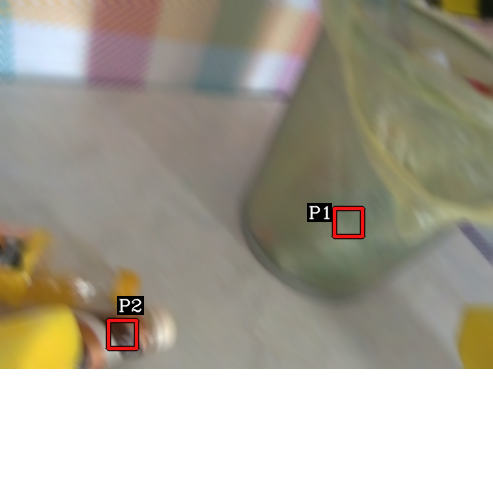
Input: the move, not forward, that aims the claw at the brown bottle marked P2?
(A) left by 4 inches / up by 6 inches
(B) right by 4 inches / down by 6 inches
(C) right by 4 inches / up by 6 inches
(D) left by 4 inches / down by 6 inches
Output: (D)
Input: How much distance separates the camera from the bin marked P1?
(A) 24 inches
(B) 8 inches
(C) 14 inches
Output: (C)
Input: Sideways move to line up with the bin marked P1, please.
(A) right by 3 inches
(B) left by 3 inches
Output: (A)
